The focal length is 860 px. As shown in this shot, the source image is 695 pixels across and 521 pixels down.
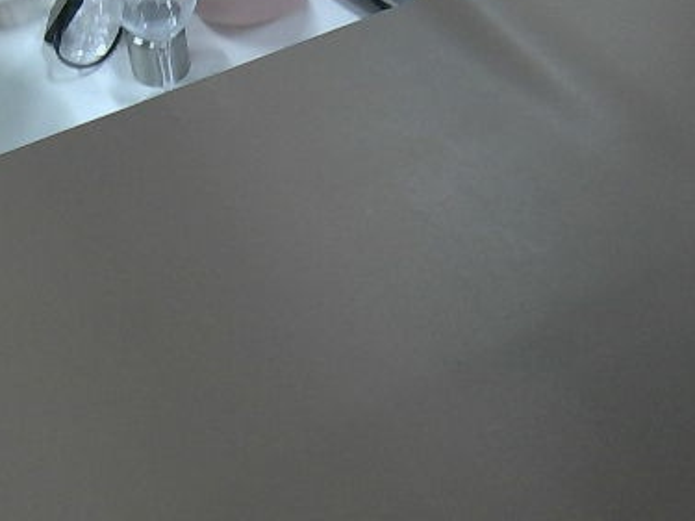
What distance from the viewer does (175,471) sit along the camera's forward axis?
49.0 centimetres

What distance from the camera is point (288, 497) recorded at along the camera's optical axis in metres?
0.483

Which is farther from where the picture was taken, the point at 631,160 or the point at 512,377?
the point at 631,160

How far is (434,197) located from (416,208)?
0.67 inches

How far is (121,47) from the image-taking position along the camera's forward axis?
2.814ft

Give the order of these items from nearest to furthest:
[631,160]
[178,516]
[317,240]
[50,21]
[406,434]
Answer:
[178,516] < [406,434] < [317,240] < [631,160] < [50,21]

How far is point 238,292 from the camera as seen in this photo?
1.861ft

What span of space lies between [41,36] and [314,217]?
43.9cm

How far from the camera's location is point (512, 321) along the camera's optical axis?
0.558 metres

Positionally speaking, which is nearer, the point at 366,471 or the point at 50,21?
the point at 366,471

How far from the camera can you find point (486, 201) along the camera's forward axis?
61.9 cm

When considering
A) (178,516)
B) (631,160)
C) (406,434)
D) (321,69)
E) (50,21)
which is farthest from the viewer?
(50,21)

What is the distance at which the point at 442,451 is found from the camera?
50.3 centimetres

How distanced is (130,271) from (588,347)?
0.302m

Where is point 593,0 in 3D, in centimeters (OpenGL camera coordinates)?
(20.8, 21.9, -75.5)

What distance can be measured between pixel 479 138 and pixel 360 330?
19.3cm

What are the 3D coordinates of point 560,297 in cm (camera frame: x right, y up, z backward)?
(13.8, -2.4, -57.0)

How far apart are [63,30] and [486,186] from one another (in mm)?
470

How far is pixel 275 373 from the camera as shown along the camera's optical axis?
0.530 metres

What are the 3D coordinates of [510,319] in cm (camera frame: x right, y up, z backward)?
(10.4, -3.8, -55.9)

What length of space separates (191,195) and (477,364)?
0.771 ft

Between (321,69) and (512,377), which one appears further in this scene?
(321,69)

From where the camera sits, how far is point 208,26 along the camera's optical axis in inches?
34.04
